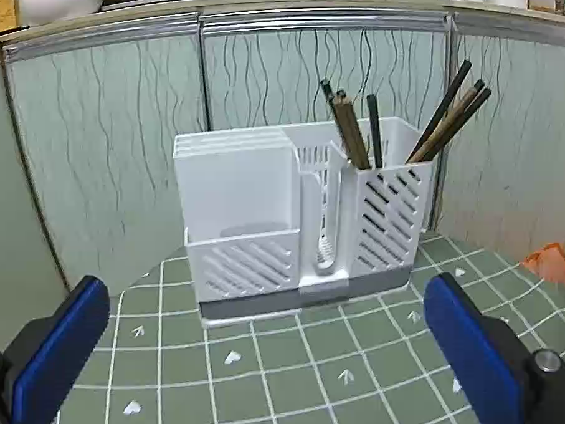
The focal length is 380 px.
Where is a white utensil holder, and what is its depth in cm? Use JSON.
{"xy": [301, 224], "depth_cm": 34.9}
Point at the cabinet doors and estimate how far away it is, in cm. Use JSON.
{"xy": [103, 149], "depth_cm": 73.6}
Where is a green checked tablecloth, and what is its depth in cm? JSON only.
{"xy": [265, 416], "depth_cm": 27.8}
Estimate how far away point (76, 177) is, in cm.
76.7
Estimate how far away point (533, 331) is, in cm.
31.8
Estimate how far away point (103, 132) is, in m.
0.720
